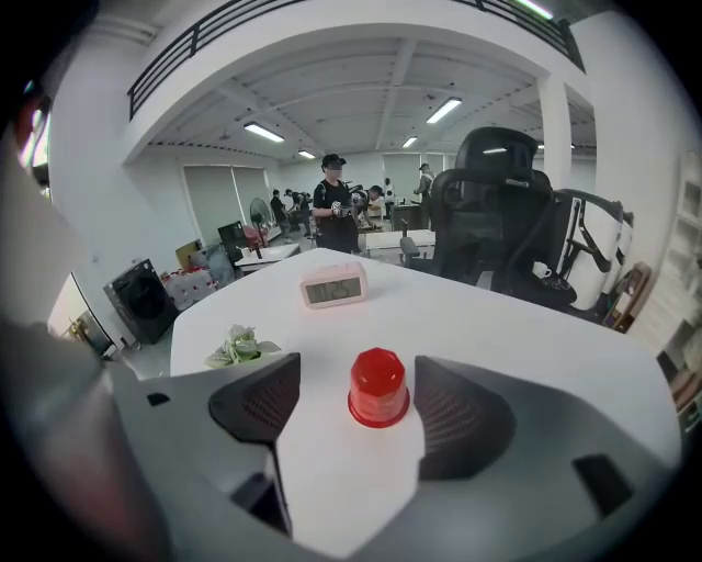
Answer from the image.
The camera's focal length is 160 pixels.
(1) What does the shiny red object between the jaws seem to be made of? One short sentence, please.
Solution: It seems to be made of plastic.
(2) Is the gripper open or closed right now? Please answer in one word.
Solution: Open
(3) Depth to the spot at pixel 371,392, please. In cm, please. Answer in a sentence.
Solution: Measured from the camera, the spot at pixel 371,392 is 12.3 cm away.
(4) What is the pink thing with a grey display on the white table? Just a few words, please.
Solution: A digital clock
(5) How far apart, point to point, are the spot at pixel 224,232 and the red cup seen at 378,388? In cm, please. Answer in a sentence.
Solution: The actual distance between the spot at pixel 224,232 and the red cup seen at 378,388 is close to 409.4 cm.
